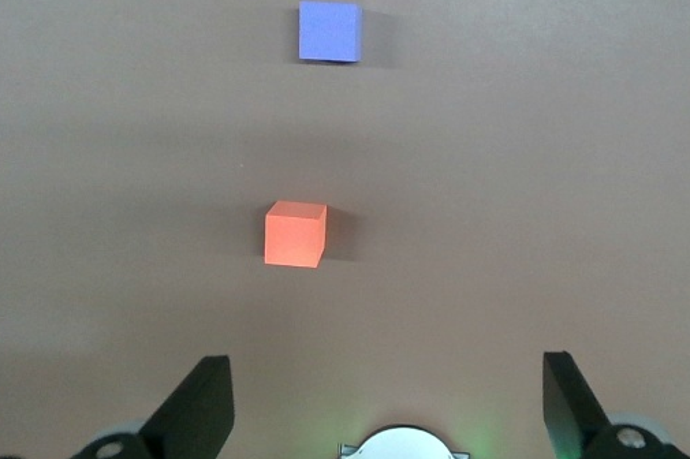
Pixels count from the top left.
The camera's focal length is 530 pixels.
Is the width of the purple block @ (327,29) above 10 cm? No
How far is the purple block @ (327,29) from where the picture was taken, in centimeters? 56.5 cm.
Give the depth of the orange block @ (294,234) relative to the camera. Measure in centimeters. Approximately 61.5 cm.
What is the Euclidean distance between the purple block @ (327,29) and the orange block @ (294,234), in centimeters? 23.6 cm or so.
